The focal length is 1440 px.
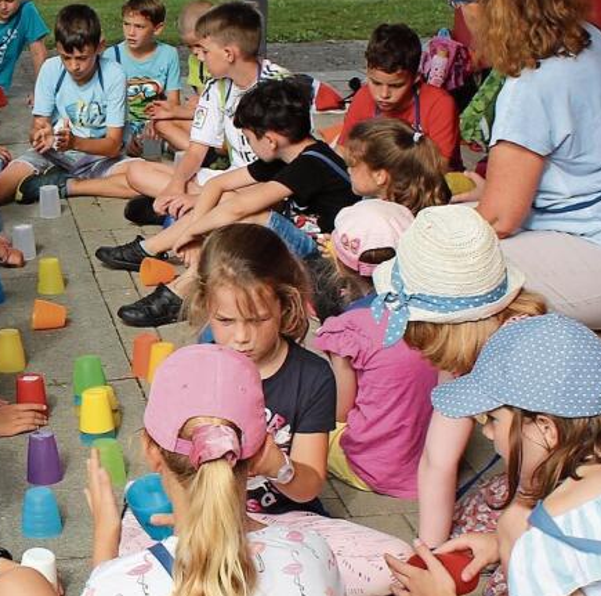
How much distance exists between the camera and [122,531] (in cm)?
397

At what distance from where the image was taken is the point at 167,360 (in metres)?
3.03

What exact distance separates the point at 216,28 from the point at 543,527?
173 inches

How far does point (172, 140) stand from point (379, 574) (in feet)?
15.2

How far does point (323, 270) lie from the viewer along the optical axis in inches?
220

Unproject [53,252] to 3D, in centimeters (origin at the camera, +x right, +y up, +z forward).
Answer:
(-126, 23, 730)

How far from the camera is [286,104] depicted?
5884mm

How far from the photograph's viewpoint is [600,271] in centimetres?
507

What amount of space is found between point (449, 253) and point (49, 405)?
2044mm

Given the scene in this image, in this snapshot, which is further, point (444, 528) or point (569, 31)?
point (569, 31)

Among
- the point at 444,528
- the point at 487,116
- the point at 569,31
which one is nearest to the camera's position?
the point at 444,528

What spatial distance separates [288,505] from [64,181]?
4.39 m

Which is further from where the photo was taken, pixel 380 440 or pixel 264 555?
pixel 380 440

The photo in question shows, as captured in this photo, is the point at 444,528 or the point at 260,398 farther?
the point at 444,528

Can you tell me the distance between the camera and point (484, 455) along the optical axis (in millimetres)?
5031

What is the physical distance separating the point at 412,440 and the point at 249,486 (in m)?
0.70

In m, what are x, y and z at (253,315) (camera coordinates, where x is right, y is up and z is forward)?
(-0.13, -0.05, 4.11)

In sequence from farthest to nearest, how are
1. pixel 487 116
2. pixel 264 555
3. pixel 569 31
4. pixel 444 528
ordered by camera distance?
pixel 487 116 > pixel 569 31 > pixel 444 528 > pixel 264 555

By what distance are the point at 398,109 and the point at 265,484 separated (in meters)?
3.34

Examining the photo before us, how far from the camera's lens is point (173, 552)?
271 cm

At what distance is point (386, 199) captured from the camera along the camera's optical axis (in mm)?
5199

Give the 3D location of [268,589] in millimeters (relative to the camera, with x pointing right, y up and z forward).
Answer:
(-60, -553, 2724)

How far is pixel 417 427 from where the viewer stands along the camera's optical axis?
15.1 ft
